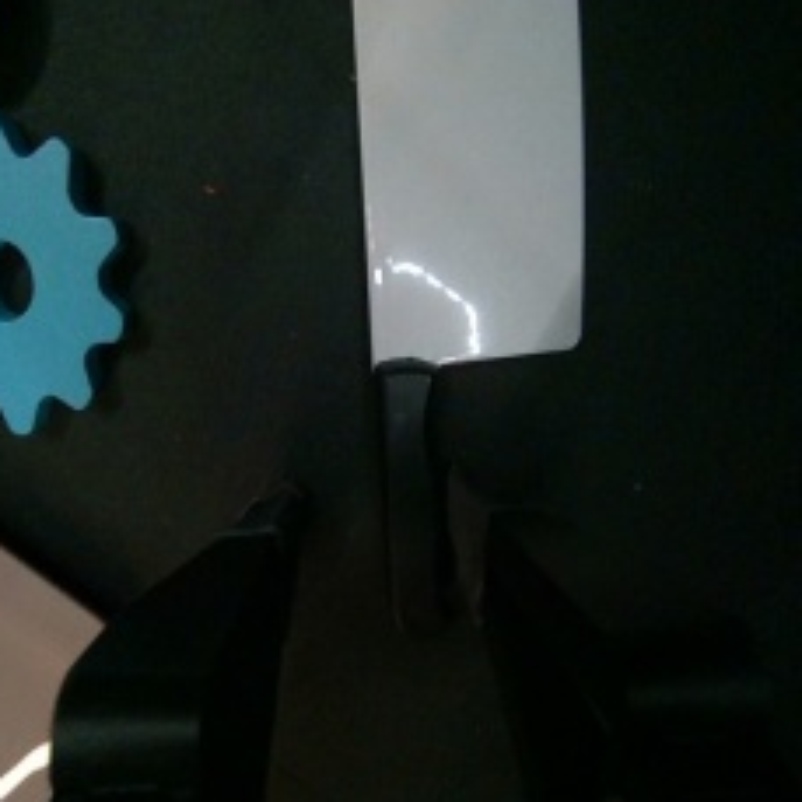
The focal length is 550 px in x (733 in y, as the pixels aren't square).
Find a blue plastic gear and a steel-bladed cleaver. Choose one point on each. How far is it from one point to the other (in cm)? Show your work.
Blue plastic gear: at (5, 267), depth ≈ 13.2 cm
Steel-bladed cleaver: at (467, 169), depth ≈ 13.3 cm
Offset across the image ≈ 11.3 cm
Depth offset = 13.3 - 13.2 = 0.1 cm
Total distance = √(offset across the image² + depth offset²) = √(11.3² + 0.1²) = 11.3 cm
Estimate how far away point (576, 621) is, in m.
0.086
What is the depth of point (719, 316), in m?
0.144
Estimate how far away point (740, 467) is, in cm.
15.2
